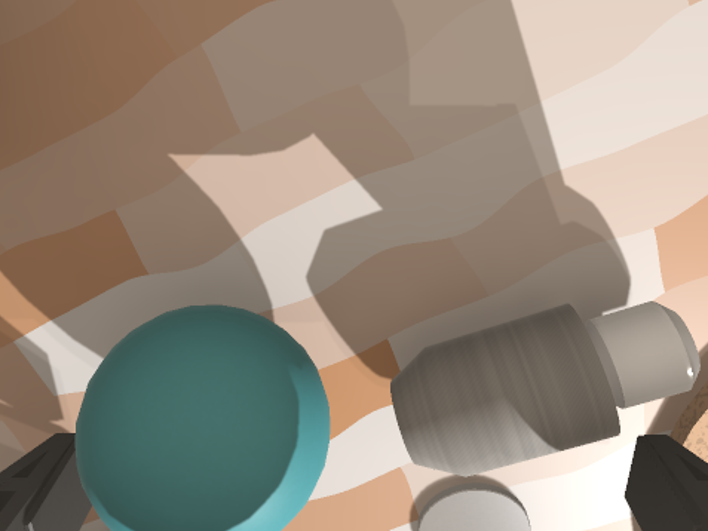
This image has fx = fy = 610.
At what distance from the camera does the plug located at (538,384) appear? Tell me briefly.
It's roughly 8.7 cm from the lens.
How much distance lies between the plug located at (538,384) and the coin located at (474,528), point to point? Tell me briefly.
About 4.7 cm.
how far away is the point at (692,331) from the camera in this shot
Tell me briefly.
It's 10.5 cm away.
